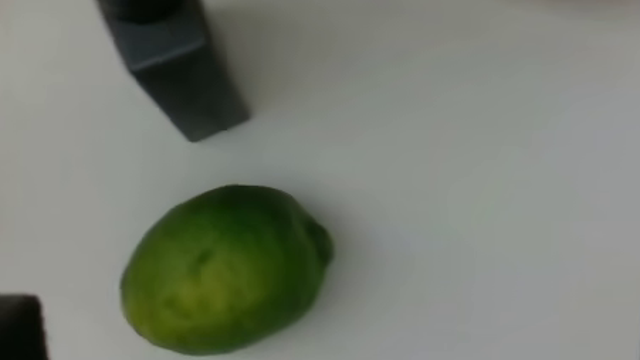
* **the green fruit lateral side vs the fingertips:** Left.
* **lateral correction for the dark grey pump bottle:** Left.
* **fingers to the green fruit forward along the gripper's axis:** 7.0 inches.
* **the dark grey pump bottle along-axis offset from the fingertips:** 7.1 inches.
